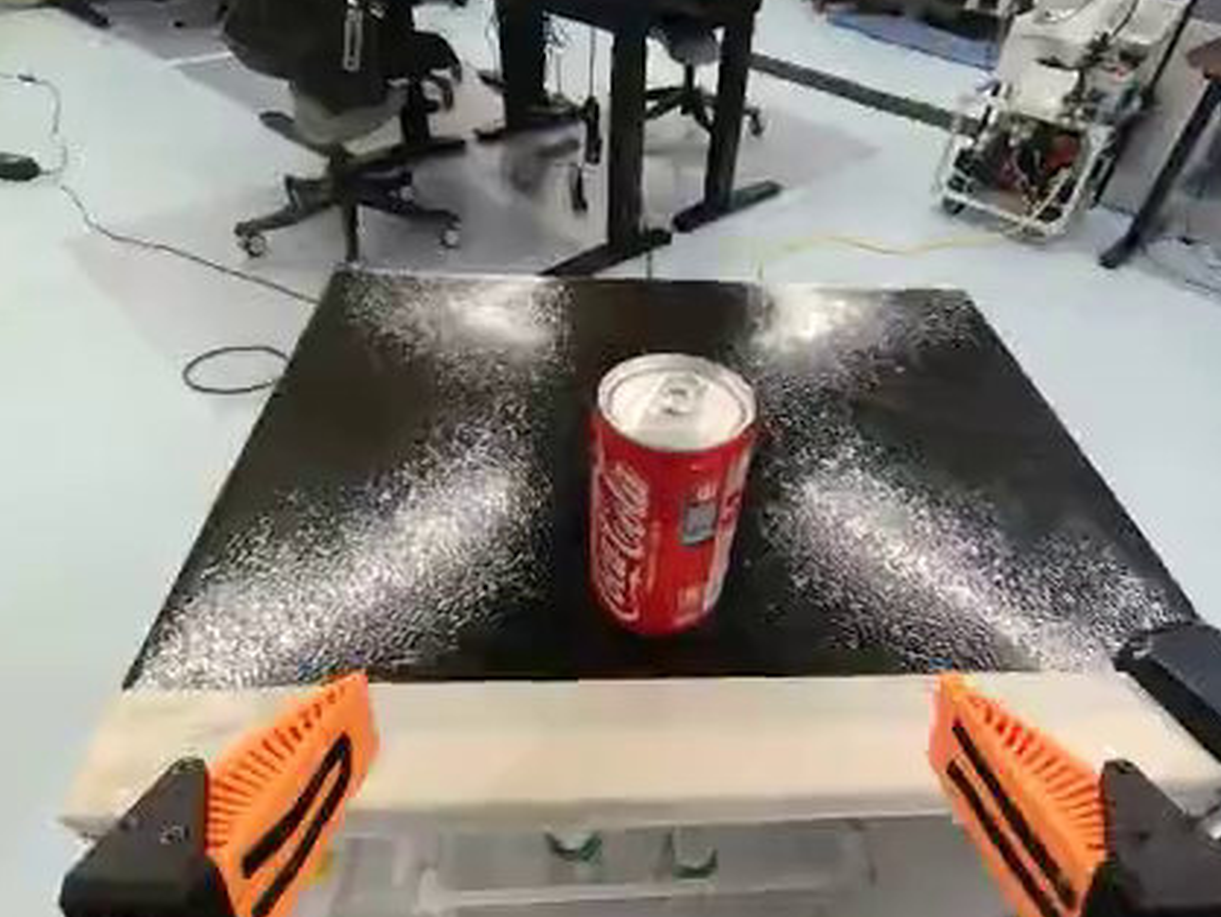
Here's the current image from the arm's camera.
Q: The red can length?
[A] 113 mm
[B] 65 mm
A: [A]
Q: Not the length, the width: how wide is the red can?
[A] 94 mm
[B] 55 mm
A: [B]
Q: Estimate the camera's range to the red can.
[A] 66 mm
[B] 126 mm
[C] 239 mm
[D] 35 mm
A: [C]
